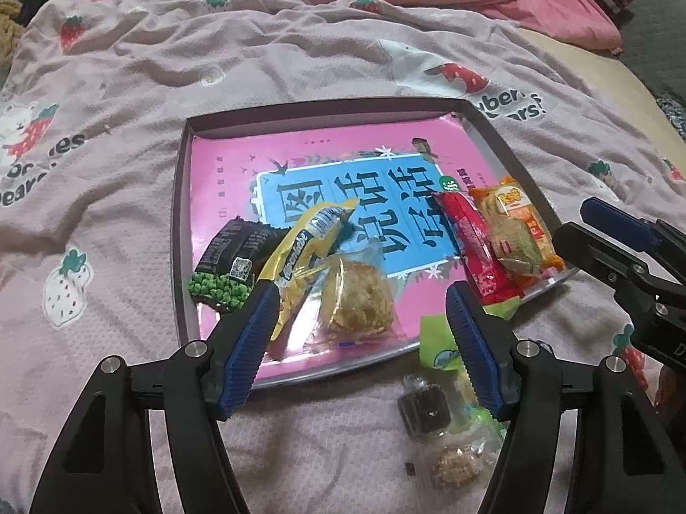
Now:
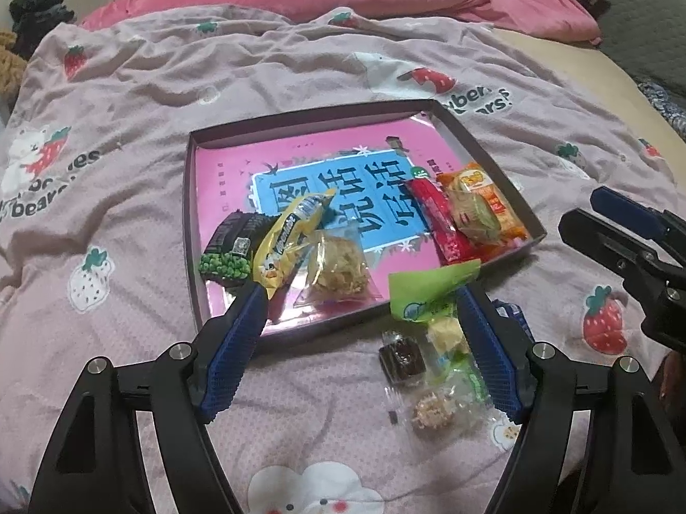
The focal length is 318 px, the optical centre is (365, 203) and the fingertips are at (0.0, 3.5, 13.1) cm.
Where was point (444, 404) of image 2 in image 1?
[470, 462]
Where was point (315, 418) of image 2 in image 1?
[323, 469]
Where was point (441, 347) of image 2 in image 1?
[469, 396]
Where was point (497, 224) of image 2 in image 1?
[539, 255]
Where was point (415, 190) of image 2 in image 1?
[447, 206]
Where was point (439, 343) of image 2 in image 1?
[467, 391]
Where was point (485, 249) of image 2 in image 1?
[520, 280]
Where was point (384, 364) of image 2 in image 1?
[405, 415]
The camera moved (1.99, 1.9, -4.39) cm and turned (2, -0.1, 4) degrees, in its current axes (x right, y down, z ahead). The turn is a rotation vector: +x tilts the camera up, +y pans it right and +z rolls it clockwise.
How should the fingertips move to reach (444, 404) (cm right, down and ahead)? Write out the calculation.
In image 1: (470, 462)
Lens distortion: too large to triangulate
Estimated depth ≈ 16.4 cm
Right of the camera ≈ 4.9 cm
Down from the camera ≈ 12.5 cm
Offset = (right, down, depth) - fingertips = (4.9, 12.5, 16.4) - (0.0, 3.5, 13.1) = (4.9, 9.0, 3.3) cm
Between the fingers? no
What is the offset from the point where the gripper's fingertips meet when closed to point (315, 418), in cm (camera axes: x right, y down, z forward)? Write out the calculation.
In image 1: (323, 469)
Lens distortion: too large to triangulate
Estimated depth ≈ 17.3 cm
Right of the camera ≈ -3.3 cm
Down from the camera ≈ 14.2 cm
Offset = (right, down, depth) - fingertips = (-3.3, 14.2, 17.3) - (0.0, 3.5, 13.1) = (-3.3, 10.7, 4.2) cm
Between the fingers? no
